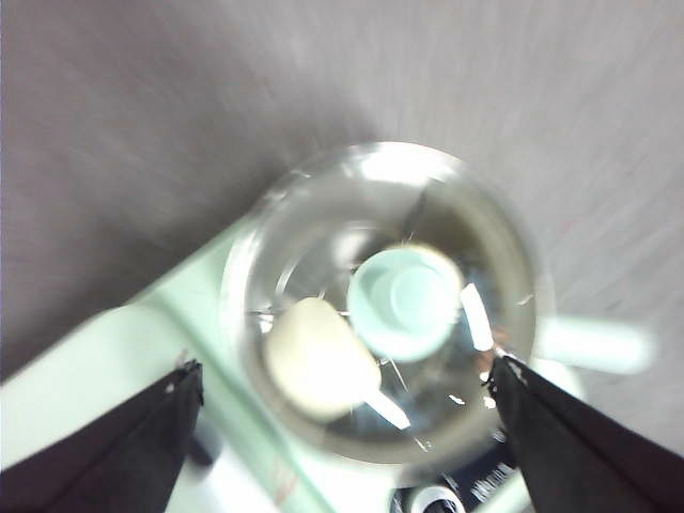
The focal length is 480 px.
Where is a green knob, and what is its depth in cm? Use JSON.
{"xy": [406, 302], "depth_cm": 18.7}
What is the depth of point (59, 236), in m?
0.346
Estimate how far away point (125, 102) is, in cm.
36.6
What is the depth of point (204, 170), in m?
0.370
